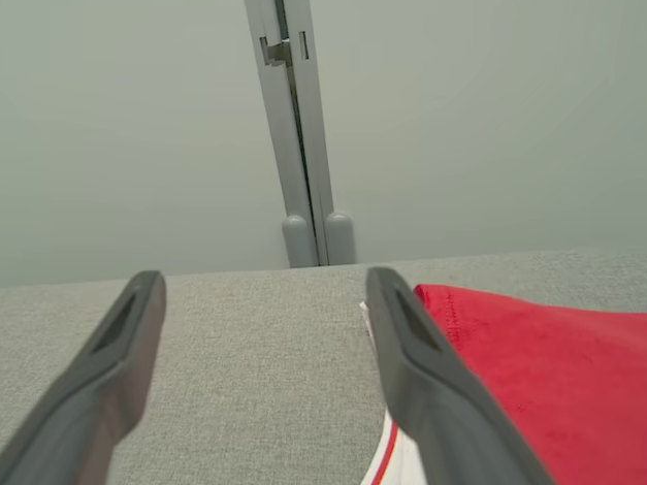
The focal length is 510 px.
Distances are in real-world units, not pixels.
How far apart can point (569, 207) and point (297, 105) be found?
0.406m

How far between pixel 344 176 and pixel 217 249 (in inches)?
9.73

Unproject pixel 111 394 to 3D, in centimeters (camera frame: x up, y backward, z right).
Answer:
(-2.4, -7.8, -3.4)

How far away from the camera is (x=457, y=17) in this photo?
2.088 ft

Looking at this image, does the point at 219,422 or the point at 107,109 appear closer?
the point at 219,422

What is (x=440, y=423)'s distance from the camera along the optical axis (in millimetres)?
80

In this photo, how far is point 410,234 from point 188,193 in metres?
0.348

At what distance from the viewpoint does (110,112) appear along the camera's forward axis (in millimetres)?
718

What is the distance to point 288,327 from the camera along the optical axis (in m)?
0.379

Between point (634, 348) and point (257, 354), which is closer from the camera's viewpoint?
point (634, 348)

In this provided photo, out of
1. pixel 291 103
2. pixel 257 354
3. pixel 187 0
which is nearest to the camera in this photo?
pixel 257 354

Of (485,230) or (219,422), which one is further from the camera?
(485,230)

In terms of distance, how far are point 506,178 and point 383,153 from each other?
17.1cm

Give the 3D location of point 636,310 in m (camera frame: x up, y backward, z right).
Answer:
(-0.045, -0.363, 0.203)

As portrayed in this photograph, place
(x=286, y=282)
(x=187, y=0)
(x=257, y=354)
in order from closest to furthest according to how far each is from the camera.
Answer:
(x=257, y=354) → (x=286, y=282) → (x=187, y=0)

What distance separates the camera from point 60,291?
1.562 feet

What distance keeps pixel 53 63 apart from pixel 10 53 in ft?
0.214

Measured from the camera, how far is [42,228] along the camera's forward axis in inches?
32.92

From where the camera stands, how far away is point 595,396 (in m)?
0.262

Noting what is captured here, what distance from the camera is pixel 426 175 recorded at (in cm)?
75.0

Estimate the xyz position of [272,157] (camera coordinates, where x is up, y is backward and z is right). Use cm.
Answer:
(12.5, -75.0, -7.5)

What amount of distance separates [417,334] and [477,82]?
0.645m

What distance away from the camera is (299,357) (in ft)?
1.143
